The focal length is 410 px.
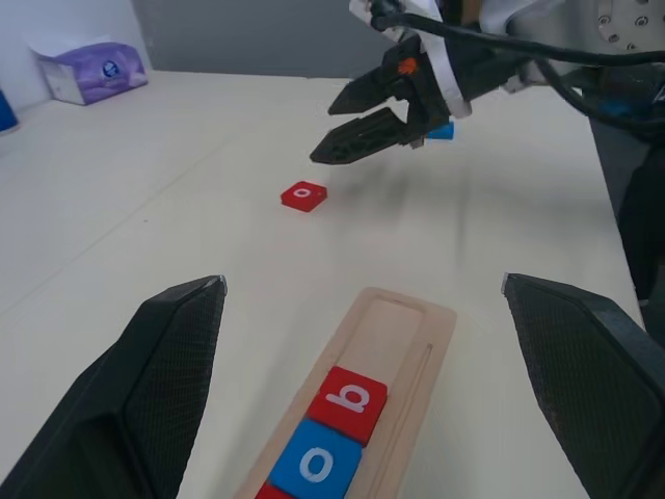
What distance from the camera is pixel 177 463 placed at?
7.2cm

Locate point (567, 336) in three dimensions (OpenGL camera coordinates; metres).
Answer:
(0.045, -0.016, -0.077)

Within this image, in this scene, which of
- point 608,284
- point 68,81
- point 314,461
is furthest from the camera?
point 68,81

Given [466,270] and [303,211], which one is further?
[303,211]

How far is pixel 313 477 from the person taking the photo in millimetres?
176

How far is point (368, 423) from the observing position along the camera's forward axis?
0.642 feet

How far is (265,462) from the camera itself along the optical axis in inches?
7.43

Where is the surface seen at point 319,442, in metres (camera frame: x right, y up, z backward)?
(-0.007, -0.089, -0.189)

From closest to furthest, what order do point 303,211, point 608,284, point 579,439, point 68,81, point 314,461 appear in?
point 579,439
point 314,461
point 608,284
point 303,211
point 68,81

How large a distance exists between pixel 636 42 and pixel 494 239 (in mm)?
148

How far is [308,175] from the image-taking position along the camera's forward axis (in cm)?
41.1

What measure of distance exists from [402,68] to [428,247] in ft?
0.426

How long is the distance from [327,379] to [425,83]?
0.203m

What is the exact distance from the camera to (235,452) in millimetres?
194

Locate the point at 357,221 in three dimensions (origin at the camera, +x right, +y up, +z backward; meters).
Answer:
(0.020, 0.025, -0.341)

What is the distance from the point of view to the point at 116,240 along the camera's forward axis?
343 millimetres

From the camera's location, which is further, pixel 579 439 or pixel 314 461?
pixel 314 461

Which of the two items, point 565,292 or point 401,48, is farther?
point 401,48

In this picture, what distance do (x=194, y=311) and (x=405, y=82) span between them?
0.819 ft

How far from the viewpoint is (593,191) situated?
35.9 cm

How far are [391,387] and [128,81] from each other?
29.18 inches

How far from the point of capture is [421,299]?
268mm

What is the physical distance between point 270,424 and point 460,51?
0.248 m
